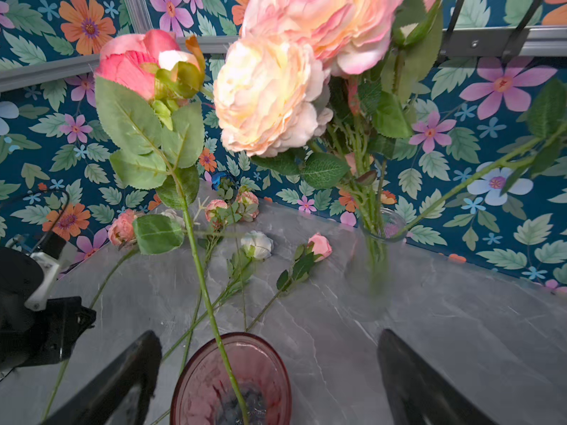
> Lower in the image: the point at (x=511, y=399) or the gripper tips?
the point at (x=511, y=399)
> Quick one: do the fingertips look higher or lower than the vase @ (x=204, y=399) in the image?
higher
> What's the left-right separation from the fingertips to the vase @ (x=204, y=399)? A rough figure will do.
5 centimeters left
